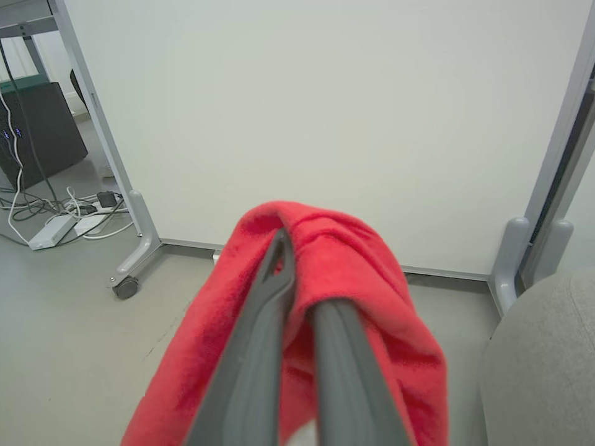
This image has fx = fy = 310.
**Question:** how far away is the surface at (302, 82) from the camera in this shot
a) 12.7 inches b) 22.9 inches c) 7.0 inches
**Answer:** b

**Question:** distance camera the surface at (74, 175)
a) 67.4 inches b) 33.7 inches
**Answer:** a

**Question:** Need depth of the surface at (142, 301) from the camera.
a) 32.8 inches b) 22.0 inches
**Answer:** a

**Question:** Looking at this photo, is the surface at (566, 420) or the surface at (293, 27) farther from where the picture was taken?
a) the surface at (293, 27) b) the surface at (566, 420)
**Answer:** a

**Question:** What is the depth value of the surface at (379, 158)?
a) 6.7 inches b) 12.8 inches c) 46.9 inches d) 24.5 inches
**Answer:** d

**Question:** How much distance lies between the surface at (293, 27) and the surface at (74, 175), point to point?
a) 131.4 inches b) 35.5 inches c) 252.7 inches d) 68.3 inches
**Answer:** d

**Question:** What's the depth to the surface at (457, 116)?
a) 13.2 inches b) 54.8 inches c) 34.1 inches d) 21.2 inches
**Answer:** d

